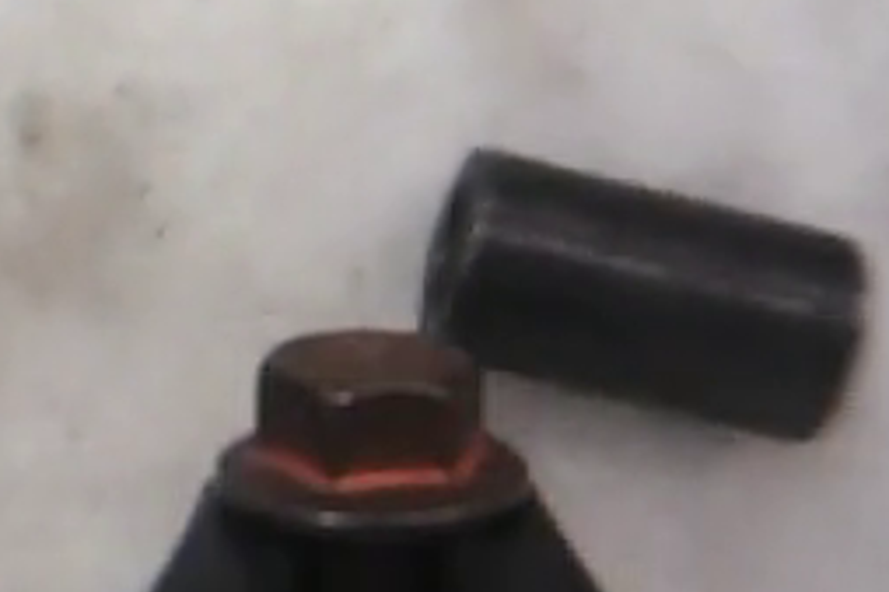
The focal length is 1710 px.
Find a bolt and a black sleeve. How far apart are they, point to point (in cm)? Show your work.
Bolt: pixel (376, 422), depth ~ 10.7 cm
Black sleeve: pixel (645, 292), depth ~ 13.5 cm
Difference in the image plane ~ 2.2 cm
Depth difference = 13.5 - 10.7 = 2.8 cm
Total distance = sqrt(difference in the image plane**2 + depth difference**2) = sqrt(2.2**2 + 2.8**2) = 3.6 cm
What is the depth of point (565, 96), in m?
0.149
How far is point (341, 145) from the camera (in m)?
0.147
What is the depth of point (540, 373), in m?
0.139
